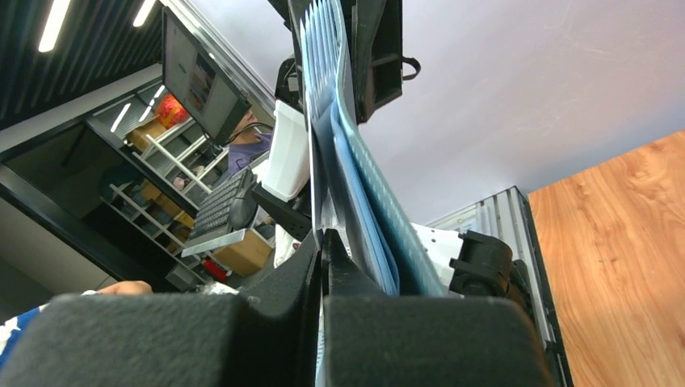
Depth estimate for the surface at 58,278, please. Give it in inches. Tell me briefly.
The surface at 58,278 sits 142.4 in from the camera.

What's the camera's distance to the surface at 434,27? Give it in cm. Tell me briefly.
Along the camera's viewing axis, the surface at 434,27 is 59.6 cm out.

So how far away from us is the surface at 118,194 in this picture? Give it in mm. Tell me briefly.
The estimated depth of the surface at 118,194 from the camera is 4192 mm.

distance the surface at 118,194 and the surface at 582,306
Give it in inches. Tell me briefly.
Measured point to point, the surface at 118,194 and the surface at 582,306 are 188.9 in apart.

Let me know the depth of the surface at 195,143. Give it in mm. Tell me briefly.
The surface at 195,143 appears at a camera distance of 4457 mm.

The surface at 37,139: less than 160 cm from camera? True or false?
False

